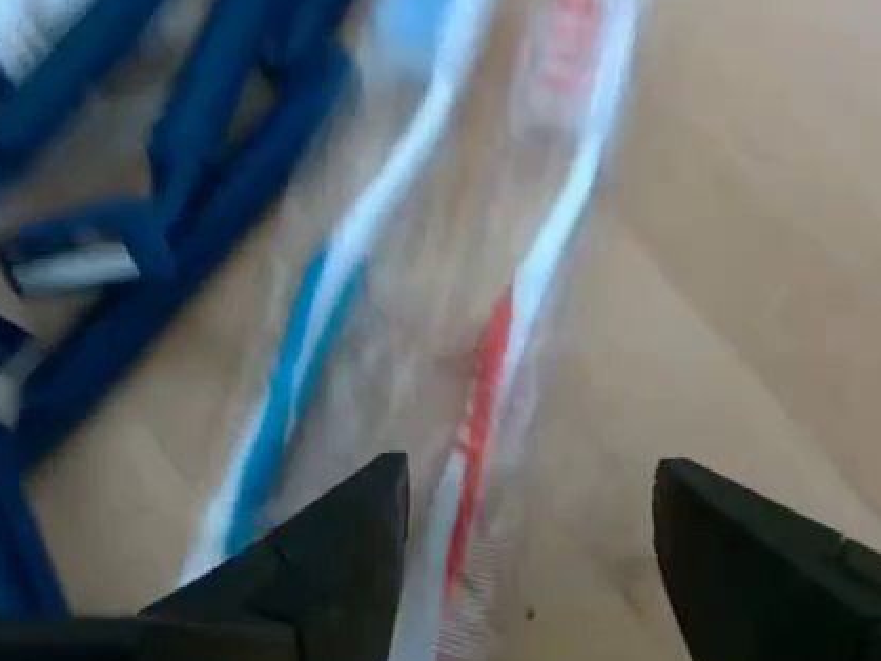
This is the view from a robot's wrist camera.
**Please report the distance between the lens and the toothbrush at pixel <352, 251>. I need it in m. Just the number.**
0.12

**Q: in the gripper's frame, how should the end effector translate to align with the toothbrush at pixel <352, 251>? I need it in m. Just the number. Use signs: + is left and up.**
[+0.03, +0.03]

